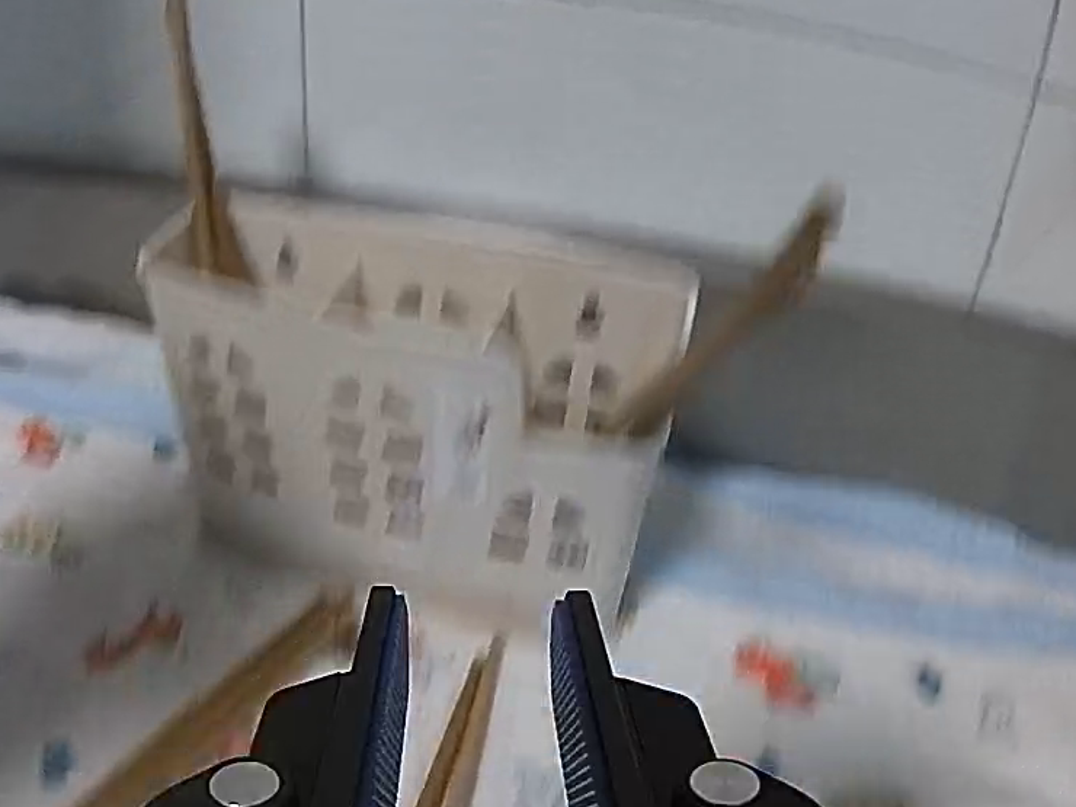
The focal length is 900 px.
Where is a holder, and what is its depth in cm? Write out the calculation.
Location: (415, 409)
Opposite edges: (152, 318), (657, 465)
Apparent span = sqrt((657 - 152)^2 + (465 - 318)^2) = 526 px
Actual span ≈ 18.9 cm
Depth = focal length * actual span / apparent span = 900 * 18.9 / 526 = 32.3 cm
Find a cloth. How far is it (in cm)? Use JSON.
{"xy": [982, 787], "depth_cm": 29.0}
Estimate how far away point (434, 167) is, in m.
0.415
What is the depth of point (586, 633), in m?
0.111
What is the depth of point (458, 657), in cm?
34.6
